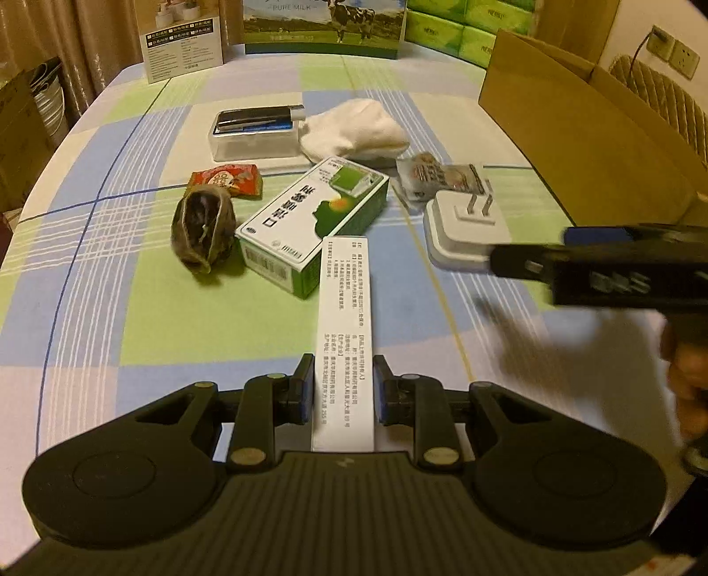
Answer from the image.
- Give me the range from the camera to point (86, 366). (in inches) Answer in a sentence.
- From the look of it, point (86, 366) is 6.4 inches from the camera.
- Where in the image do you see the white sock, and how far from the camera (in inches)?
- (354, 129), 10.2 inches
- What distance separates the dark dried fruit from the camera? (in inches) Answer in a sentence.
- Seen from the camera, the dark dried fruit lies at a depth of 7.2 inches.
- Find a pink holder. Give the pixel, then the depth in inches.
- I don't see a pink holder.
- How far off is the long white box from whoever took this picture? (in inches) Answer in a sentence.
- In this image, the depth of the long white box is roughly 5.9 inches.
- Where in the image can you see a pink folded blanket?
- I can't answer that: there isn't a pink folded blanket in the photo.
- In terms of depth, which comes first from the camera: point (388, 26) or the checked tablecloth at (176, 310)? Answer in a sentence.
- Out of point (388, 26) and the checked tablecloth at (176, 310), closest to the camera is the checked tablecloth at (176, 310).
